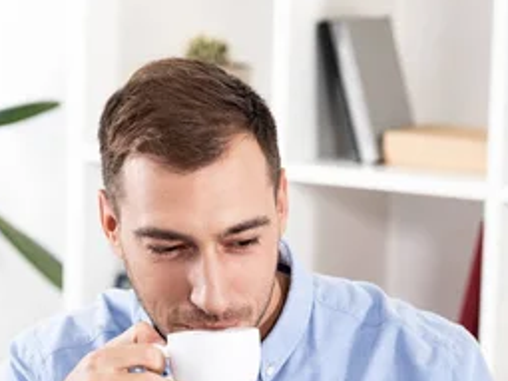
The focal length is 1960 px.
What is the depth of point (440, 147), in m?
3.19
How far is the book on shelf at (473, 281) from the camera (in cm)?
315.4
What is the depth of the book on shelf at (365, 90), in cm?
322.5
